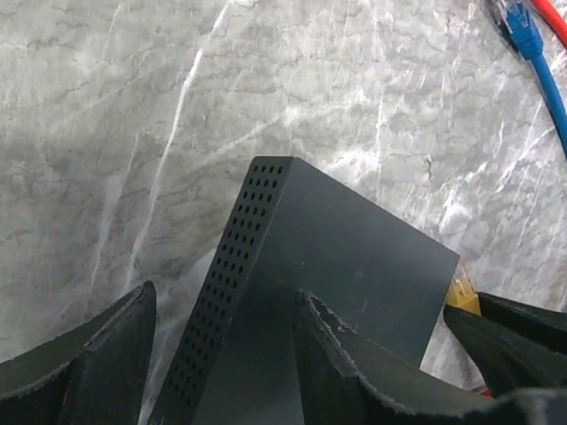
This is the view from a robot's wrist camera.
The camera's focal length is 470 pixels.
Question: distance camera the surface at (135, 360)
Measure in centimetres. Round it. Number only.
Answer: 12

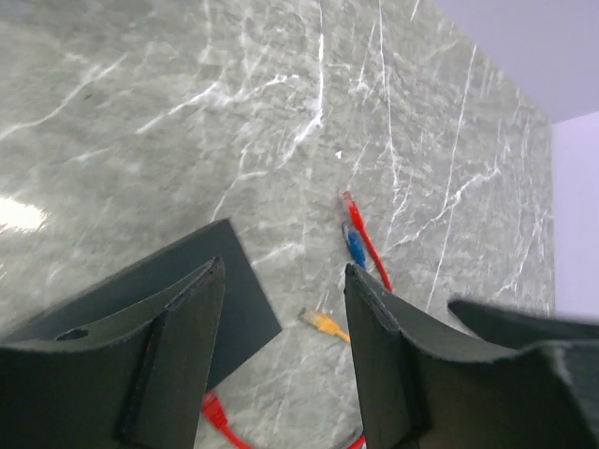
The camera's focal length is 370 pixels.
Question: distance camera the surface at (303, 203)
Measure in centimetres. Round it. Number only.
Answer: 35

